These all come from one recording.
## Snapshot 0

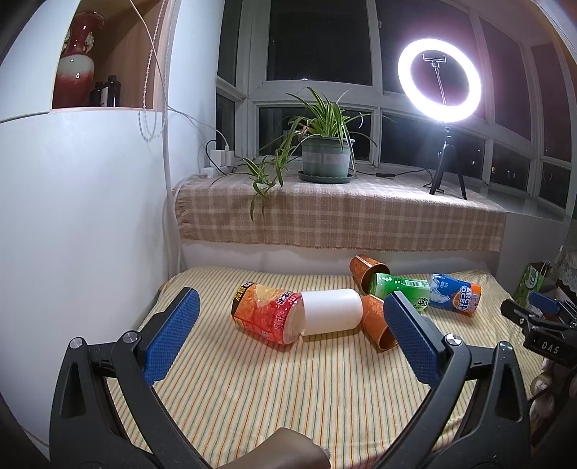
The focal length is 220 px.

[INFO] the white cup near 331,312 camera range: 12.3 in
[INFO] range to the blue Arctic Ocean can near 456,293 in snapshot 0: 13.2 in
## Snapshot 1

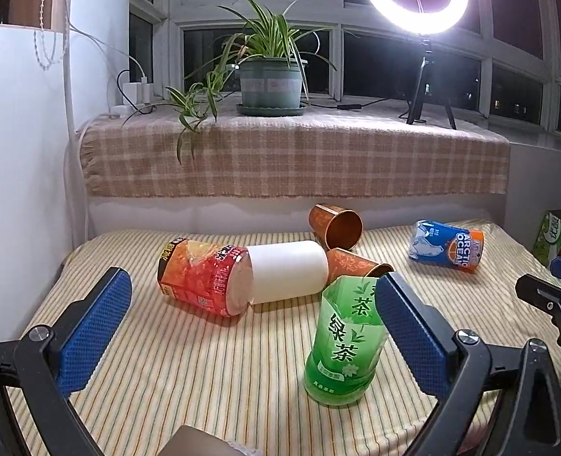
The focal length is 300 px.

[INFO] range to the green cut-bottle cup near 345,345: 7.9 in
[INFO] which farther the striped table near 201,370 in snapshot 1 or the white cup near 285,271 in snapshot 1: the white cup
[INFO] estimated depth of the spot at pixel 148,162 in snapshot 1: 18.4 in
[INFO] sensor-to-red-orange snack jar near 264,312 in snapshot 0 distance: 11.7 in
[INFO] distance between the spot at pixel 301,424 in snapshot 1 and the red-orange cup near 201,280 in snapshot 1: 7.1 in
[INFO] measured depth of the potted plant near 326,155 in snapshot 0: 20.5 in
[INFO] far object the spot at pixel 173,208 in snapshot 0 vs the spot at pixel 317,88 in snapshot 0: the spot at pixel 317,88 in snapshot 0
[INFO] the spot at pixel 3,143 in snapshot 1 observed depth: 10.0 in
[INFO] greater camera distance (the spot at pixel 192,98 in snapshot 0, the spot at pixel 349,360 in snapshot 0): the spot at pixel 192,98 in snapshot 0
